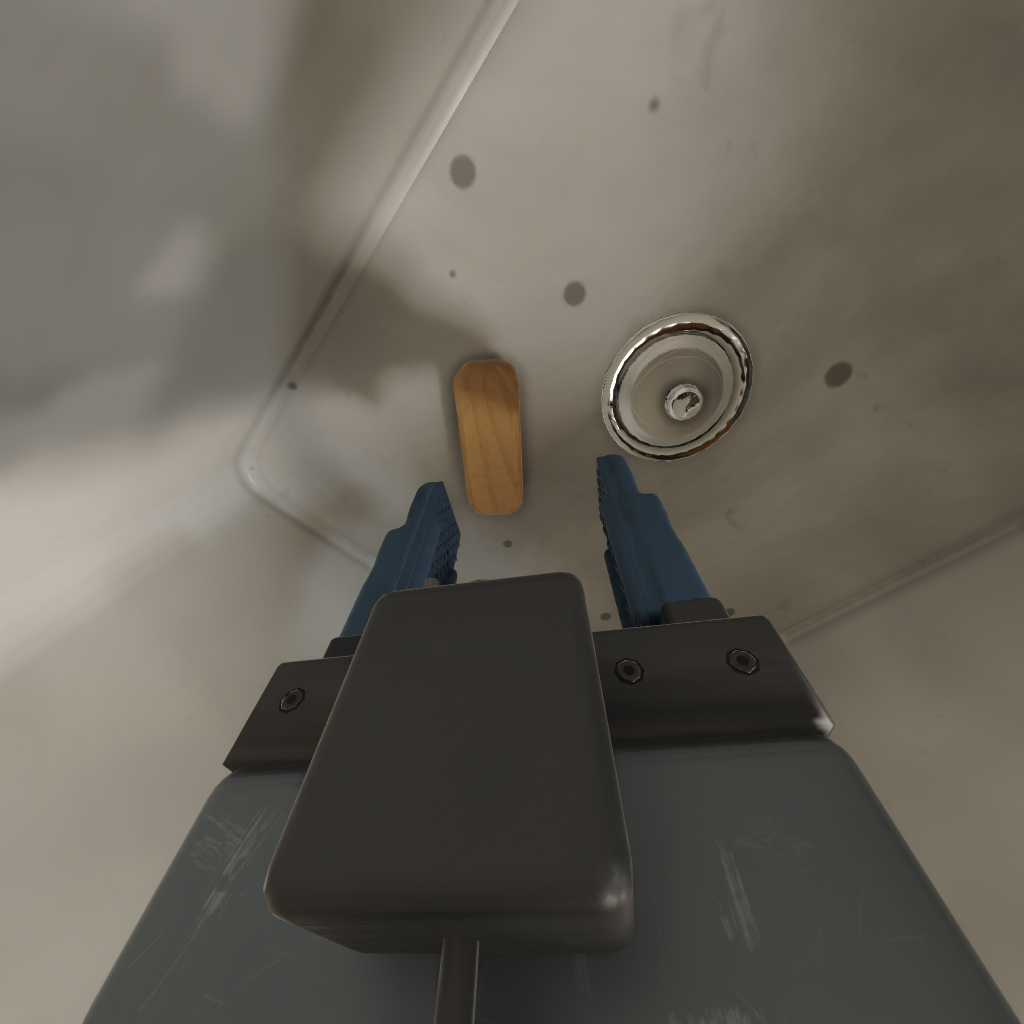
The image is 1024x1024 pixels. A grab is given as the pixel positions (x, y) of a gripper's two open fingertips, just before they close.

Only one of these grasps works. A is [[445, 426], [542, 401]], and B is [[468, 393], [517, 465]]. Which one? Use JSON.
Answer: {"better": "A", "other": "too_narrow"}

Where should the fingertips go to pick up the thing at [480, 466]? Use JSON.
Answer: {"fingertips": [[450, 432], [538, 430]]}

